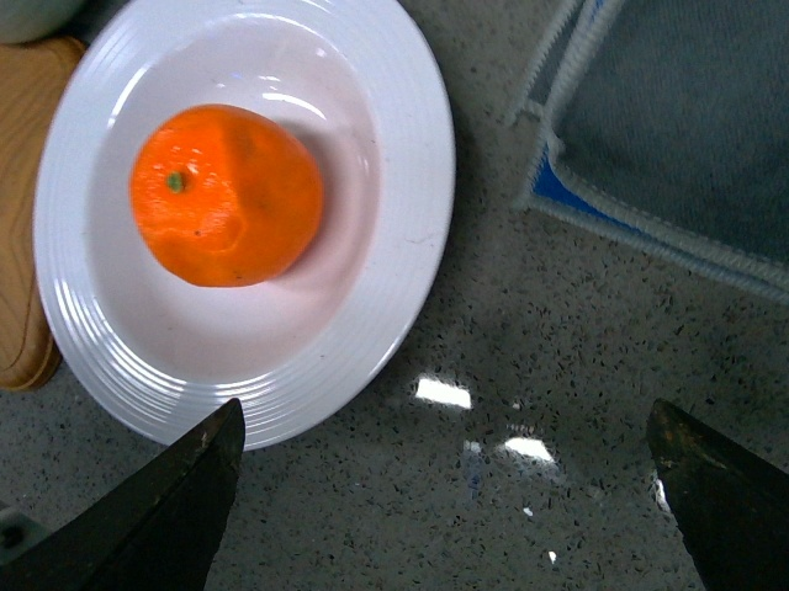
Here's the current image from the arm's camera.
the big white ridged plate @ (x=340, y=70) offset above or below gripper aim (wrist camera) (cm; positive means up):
5.1
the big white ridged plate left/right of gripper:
left
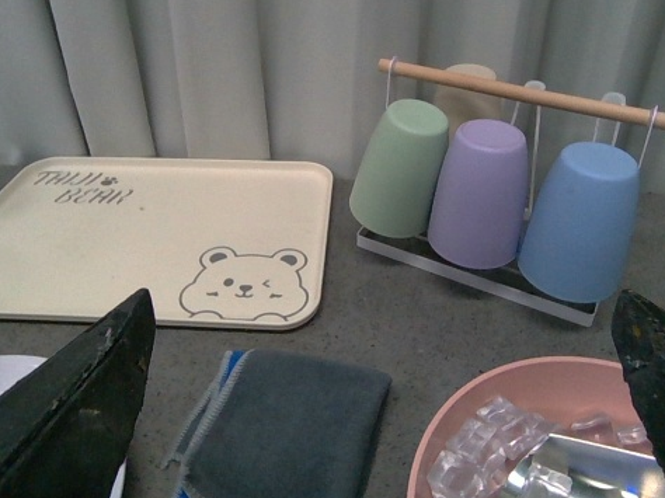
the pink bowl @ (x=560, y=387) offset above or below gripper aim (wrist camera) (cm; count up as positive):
-20.2
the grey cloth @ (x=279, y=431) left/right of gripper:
left
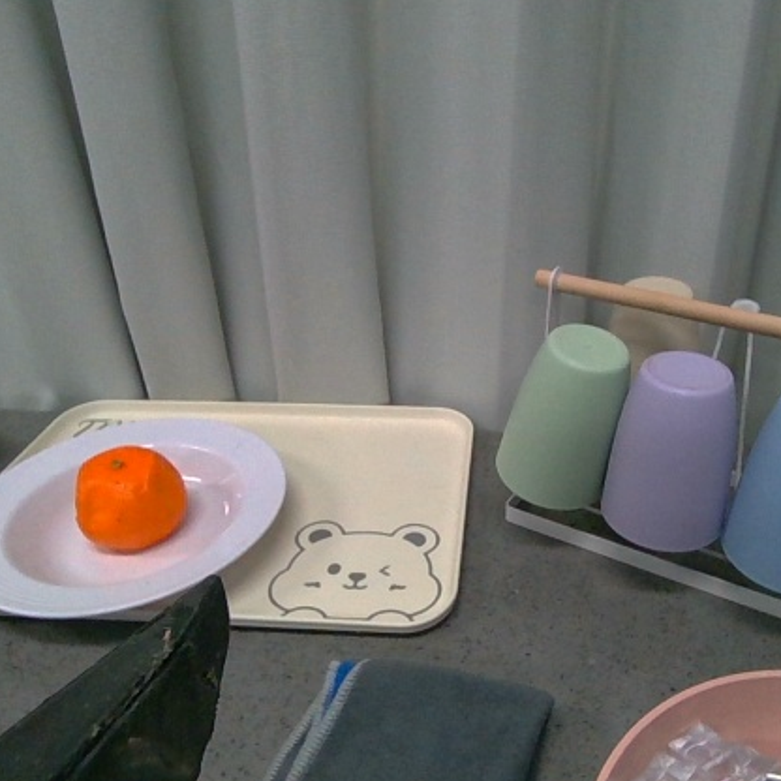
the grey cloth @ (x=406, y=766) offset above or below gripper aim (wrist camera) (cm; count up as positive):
-27.0
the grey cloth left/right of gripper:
left
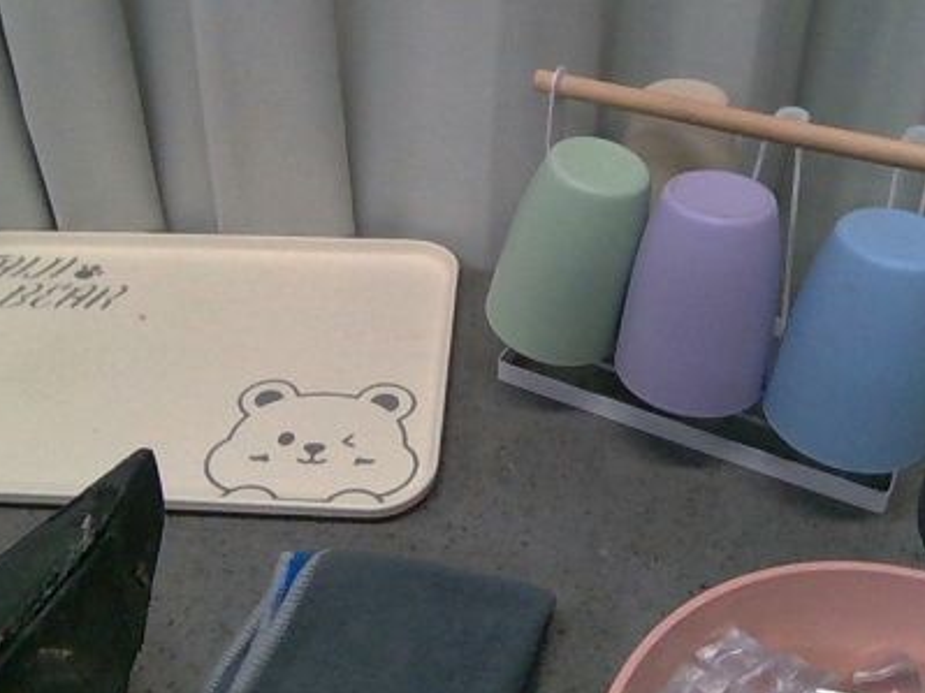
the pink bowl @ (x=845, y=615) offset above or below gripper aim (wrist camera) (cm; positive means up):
-20.3
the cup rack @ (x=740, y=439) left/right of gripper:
right
